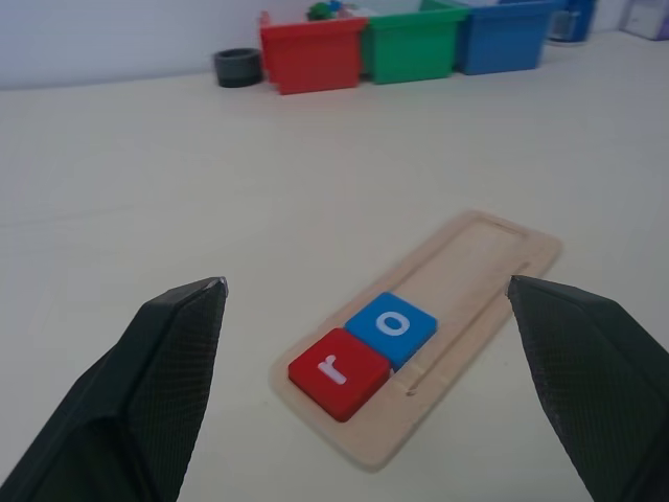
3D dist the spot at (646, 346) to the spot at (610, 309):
1.0 cm
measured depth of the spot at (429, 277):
23.4 cm
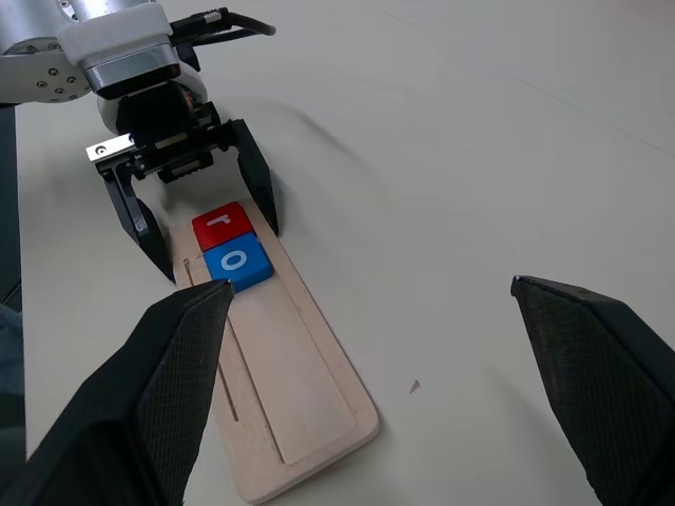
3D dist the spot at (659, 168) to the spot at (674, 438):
27.2 cm
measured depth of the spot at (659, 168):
26.0 cm
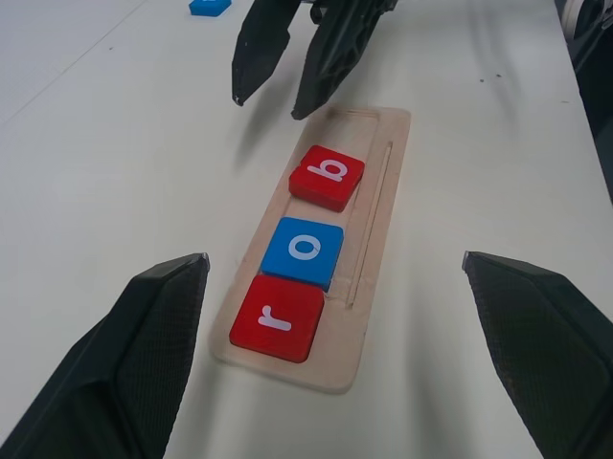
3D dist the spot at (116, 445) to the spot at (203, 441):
8.1 cm
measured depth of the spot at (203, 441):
13.1 cm
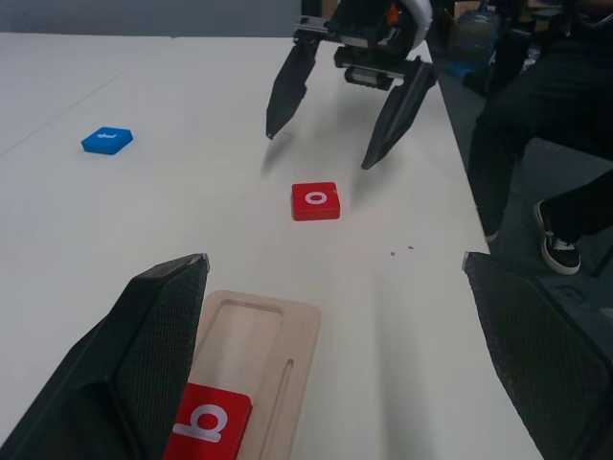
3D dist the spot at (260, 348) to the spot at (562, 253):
123.5 cm
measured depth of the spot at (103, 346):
6.1 cm
